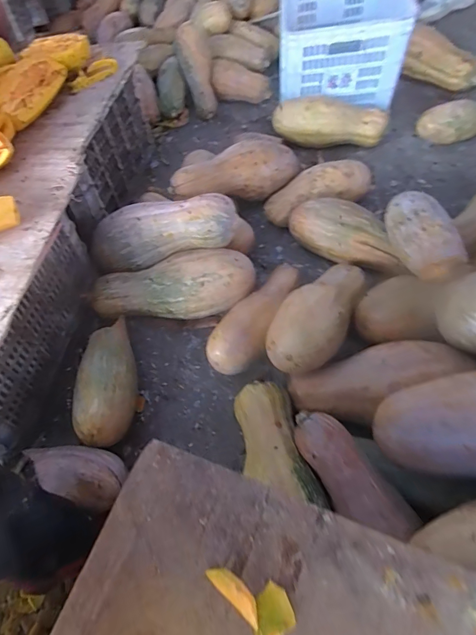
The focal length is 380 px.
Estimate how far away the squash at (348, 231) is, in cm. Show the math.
Edge pixels: (289, 231), (399, 258)
Actual size ≈ 26.6 cm
Size in pixels = √((399 − 289)² + (258 − 231)²) = 113 px
Depth = focal length × actual size ÷ size in pixels = 380 × 26.6 ÷ 113 = 89.5 cm
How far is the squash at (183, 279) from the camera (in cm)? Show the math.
Edge pixels: (90, 301), (255, 273)
Actual size ≈ 38.5 cm
Size in pixels = √((255 − 90)² + (301 − 273)²) = 167 px
Depth = focal length × actual size ÷ size in pixels = 380 × 38.5 ÷ 167 = 87.6 cm
